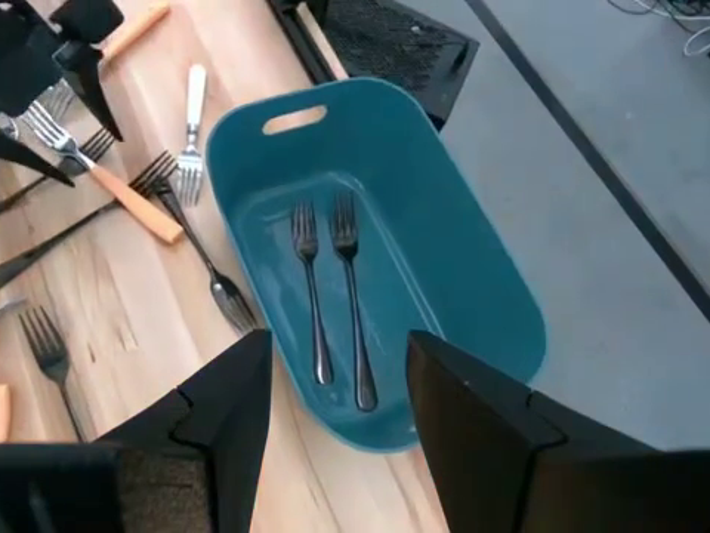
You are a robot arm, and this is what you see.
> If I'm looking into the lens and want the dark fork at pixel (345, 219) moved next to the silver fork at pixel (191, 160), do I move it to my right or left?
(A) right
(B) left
(A) right
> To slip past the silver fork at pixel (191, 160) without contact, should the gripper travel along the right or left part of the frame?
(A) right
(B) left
(A) right
